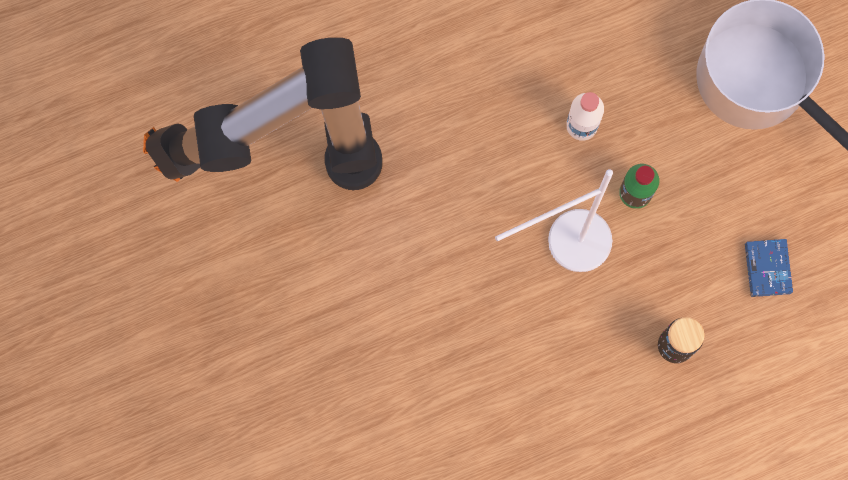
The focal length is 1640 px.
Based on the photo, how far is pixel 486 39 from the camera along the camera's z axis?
113.54 inches

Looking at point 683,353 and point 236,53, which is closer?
point 683,353

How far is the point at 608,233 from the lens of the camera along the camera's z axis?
2796 millimetres

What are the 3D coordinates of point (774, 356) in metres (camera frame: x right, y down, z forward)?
(0.591, 0.197, 2.766)

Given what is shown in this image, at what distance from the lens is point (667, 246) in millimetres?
2806

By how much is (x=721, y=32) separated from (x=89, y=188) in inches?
44.72

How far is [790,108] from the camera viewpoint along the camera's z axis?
2744 millimetres

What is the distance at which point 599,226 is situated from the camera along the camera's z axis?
2.80 m

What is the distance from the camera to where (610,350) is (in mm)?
2769

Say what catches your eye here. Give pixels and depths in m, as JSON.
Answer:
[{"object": "box", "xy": [768, 268], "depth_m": 2.775}, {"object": "jar", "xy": [681, 340], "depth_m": 2.644}]

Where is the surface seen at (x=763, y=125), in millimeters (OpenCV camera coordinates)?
(585, -197, 2824)

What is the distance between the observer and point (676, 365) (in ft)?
9.07

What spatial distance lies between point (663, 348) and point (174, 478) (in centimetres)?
84.1

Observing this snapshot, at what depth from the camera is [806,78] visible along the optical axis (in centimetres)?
285.8

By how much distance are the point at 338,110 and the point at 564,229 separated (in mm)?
554

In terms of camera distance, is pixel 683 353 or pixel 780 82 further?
pixel 780 82

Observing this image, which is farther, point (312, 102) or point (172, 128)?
point (172, 128)

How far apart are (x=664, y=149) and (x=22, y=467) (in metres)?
1.22
